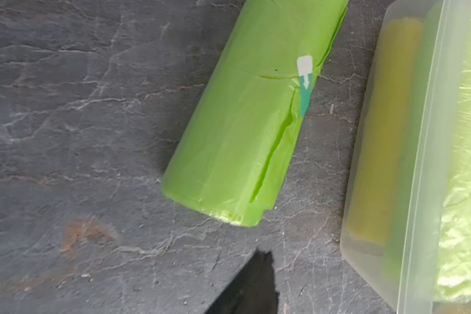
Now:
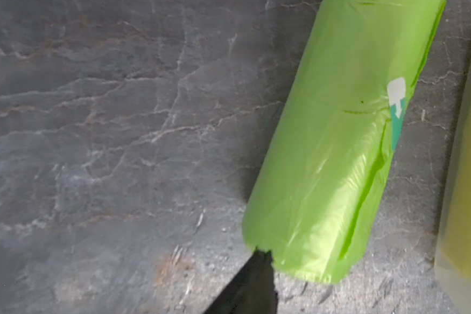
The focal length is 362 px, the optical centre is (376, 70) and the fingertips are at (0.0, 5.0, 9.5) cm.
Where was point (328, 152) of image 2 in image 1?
[245, 107]
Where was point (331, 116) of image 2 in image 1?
[250, 80]
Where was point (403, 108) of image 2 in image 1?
[311, 82]
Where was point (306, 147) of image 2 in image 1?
[226, 105]
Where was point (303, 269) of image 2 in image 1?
[218, 207]
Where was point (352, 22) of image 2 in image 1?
[271, 10]
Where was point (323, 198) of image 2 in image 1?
[239, 145]
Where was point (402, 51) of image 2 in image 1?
[311, 35]
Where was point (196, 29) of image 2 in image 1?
[132, 14]
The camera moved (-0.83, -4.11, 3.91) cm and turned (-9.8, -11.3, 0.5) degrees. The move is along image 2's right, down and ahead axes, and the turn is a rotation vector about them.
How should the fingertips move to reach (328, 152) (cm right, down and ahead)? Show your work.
Same point in image 1: (245, 107)
Lens distortion: small
Corrected for the turn = (245, 107) rotated by (9.8, 11.3, -0.5) degrees = (322, 45)
Disparity in y = 45 − 152 = -107 px
Pixels from centre = 45 − 70 = -25 px
Depth = (focal length × move down − pixels from centre × move ahead) / disparity = (362 × (-4.11) − (-25) × 3.91) / (-107) = (-1487.82 − (-97.75)) / (-107) = -1390.07 / (-107) = 13.0 cm
Right of the camera ≈ -1.7 cm
Down from the camera ≈ 2.7 cm
From the fingertips = (right, down, depth) − fingertips = (-1.7, 2.7, 13.0) − (0.0, 5.0, 9.5) = (-1.7, -2.3, 3.5) cm
Between the fingers? no
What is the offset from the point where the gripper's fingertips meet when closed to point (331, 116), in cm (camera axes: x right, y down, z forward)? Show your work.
Same point in image 1: (250, 80)
Lens distortion: small
Corrected for the turn = (250, 80) rotated by (9.8, 11.3, -0.5) degrees = (325, 19)
Disparity in y = 19 − 116 = -97 px
Pixels from centre = 19 − 70 = -51 px
Depth = (focal length × move down − pixels from centre × move ahead) / disparity = (362 × (-4.11) − (-51) × 3.91) / (-97) = (-1487.82 − (-199.41)) / (-97) = -1288.41 / (-97) = 13.3 cm
Right of the camera = (x − centre x) × depth / focal length = (331 − 376) × 13.3 / 362 = -1.7 cm
Down from the camera = (y − centre y) × depth / focal length = (116 − 70) × 13.3 / 362 = 1.7 cm
From the fingertips = (right, down, depth) − fingertips = (-1.7, 1.7, 13.3) − (0.0, 5.0, 9.5) = (-1.7, -3.3, 3.8) cm
Between the fingers? no
